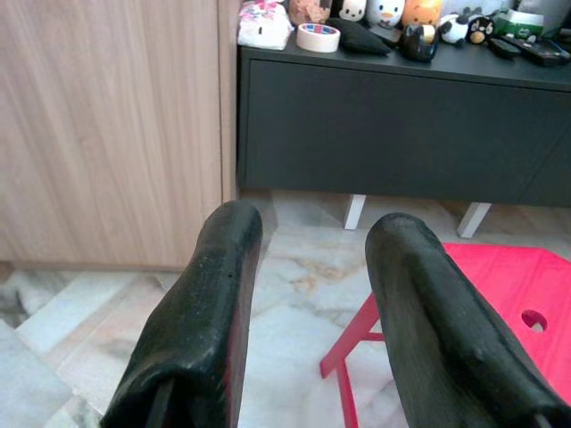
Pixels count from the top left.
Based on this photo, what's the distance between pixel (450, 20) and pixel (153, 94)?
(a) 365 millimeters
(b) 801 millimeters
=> b
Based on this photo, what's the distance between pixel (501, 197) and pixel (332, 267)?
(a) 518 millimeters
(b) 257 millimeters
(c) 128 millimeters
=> a
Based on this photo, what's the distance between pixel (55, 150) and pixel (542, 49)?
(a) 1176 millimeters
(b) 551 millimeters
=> a
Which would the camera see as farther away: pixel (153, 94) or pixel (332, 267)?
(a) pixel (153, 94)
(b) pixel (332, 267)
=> b
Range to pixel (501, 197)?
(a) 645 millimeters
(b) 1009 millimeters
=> b
